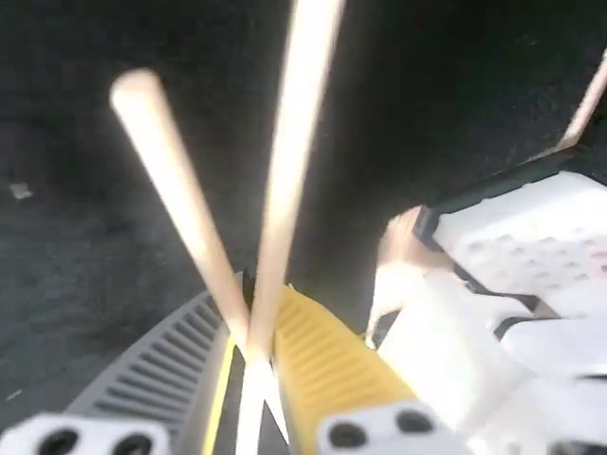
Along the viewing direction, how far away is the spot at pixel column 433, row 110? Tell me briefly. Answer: 0.140 meters or so.
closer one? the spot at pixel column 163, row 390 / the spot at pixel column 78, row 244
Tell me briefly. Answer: I'd say the spot at pixel column 163, row 390.
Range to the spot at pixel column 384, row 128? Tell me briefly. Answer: Estimated at 0.141 meters.
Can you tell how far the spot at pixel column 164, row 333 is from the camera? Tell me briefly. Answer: About 0.101 meters from the camera.
